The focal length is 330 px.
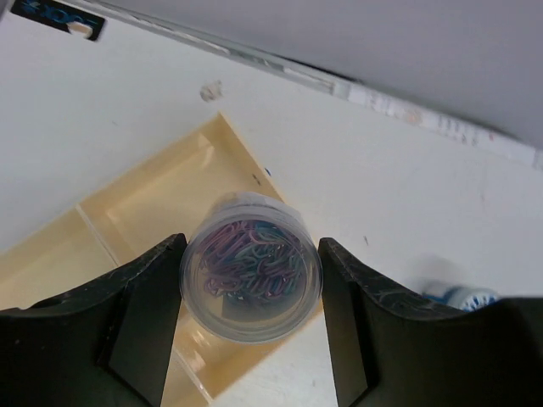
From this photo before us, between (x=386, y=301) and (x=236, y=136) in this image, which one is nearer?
(x=386, y=301)

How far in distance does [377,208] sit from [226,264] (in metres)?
0.318

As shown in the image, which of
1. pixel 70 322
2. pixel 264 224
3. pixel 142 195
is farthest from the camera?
pixel 142 195

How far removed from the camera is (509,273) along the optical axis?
42.6 cm

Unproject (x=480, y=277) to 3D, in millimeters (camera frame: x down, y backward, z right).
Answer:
(91, -420, 275)

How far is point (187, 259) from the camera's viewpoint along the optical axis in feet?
0.450

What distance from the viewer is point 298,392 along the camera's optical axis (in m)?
0.376

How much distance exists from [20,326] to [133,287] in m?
0.041

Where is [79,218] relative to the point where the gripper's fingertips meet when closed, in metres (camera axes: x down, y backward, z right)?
(-0.005, -0.187, -0.183)

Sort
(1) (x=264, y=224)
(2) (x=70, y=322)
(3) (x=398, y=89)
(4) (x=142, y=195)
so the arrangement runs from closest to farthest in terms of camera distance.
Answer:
(2) (x=70, y=322) < (1) (x=264, y=224) < (4) (x=142, y=195) < (3) (x=398, y=89)

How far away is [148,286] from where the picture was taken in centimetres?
10.2

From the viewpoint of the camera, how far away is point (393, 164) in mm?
430

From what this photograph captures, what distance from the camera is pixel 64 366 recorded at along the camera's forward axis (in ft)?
0.204

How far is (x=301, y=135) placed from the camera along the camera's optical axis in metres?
0.422

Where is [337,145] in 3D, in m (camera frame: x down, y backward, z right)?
(-0.078, -0.425, 0.092)

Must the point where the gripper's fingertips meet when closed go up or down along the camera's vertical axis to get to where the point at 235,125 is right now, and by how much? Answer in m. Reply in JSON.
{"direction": "up", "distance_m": 0.117}

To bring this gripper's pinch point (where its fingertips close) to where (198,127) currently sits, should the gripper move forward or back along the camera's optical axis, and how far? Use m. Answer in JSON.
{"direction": "forward", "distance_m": 0.186}

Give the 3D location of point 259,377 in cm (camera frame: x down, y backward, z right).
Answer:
(19.3, -37.4, -0.7)

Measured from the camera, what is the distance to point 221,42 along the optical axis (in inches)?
17.22

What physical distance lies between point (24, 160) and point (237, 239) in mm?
363

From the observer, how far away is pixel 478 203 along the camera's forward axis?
43.5cm

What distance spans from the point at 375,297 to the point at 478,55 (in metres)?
0.382

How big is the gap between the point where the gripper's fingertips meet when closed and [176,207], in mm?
257

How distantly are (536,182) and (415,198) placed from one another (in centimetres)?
18.1

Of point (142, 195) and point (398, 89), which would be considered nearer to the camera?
point (142, 195)

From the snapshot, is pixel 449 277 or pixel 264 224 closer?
pixel 264 224

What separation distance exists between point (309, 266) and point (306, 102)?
1.086 feet
